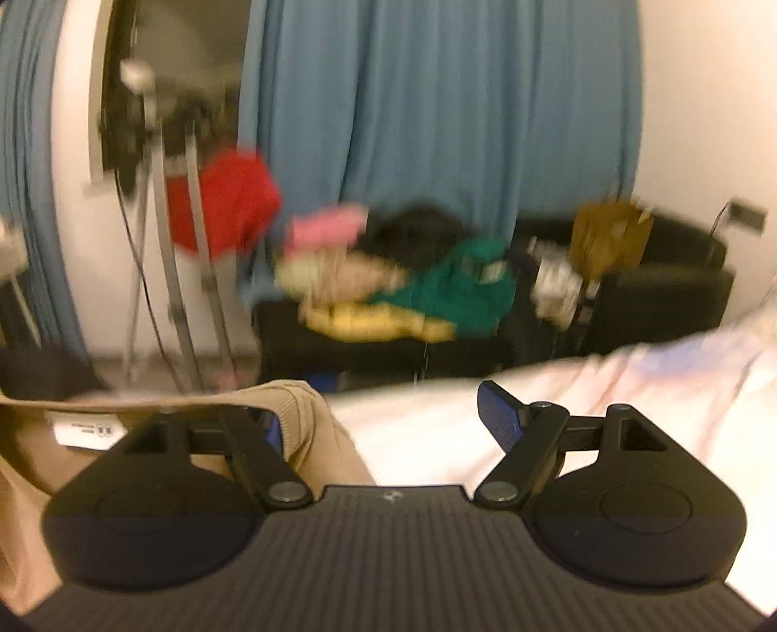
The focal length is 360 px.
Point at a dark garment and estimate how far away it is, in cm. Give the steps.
Location: (416, 237)
Opposite edges: (368, 217), (453, 248)
Apparent span = √((453 - 368)² + (248 - 217)²) = 90 px
Physical span ≈ 26.9 cm
Distance from the camera = focal length × physical span / apparent span = 360 × 26.9 / 90 = 107.6 cm
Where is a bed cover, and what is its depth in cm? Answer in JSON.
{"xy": [435, 424], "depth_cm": 32.6}
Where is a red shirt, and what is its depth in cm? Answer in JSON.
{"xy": [241, 196], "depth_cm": 83.1}
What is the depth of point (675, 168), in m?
1.064
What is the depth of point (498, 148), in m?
1.218
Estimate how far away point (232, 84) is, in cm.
113.6
